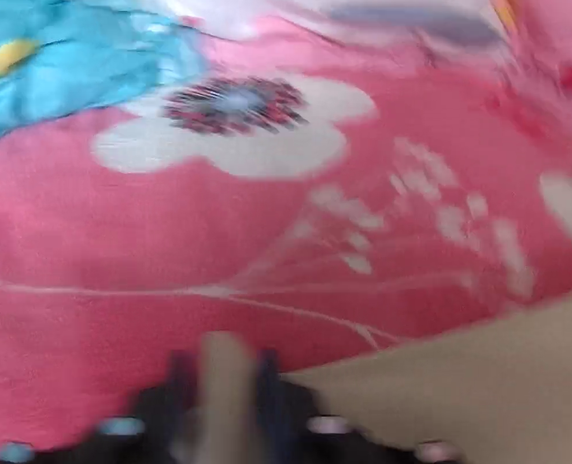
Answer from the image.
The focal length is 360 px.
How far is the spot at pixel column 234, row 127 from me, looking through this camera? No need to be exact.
22 centimeters
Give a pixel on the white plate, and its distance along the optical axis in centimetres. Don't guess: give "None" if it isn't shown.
None
